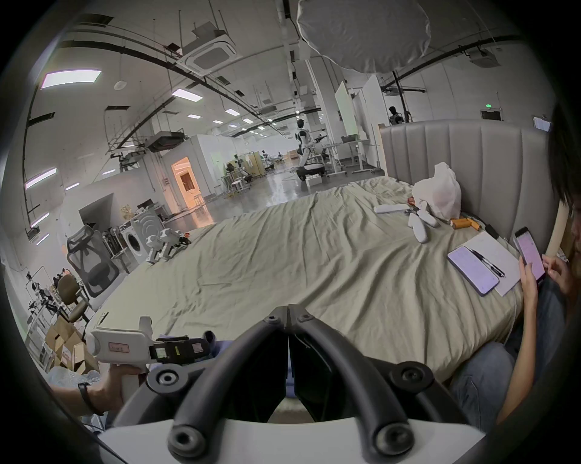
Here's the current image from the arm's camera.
Input: For this image, determine the depth of the surface at (x=434, y=279). Report lengths in cm. Just the number.
Output: 30.3
Input: How far off is the surface at (x=308, y=246) from whoever took this picture, in cm? Just the number.
Output: 59.9
Input: So how far away from us is the surface at (x=281, y=128) in this picture, in cm? Just the number.
Output: 638.9
